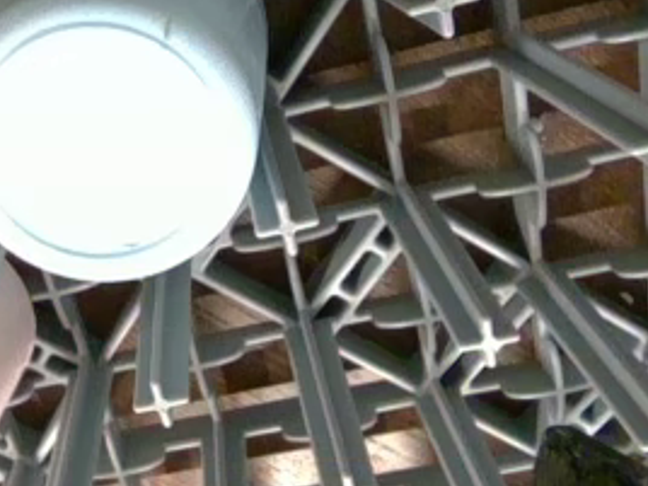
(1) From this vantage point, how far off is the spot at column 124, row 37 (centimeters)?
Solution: I'd say 12.5 cm.
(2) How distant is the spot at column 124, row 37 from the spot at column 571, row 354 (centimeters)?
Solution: My estimate is 16.2 cm.
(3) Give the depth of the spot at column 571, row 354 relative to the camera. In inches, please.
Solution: 9.3 in, roughly.
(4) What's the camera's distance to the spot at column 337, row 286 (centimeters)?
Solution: 26.1 cm, roughly.
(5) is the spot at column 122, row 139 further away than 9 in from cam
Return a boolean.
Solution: False
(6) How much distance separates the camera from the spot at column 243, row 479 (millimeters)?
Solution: Looks like 261 mm.
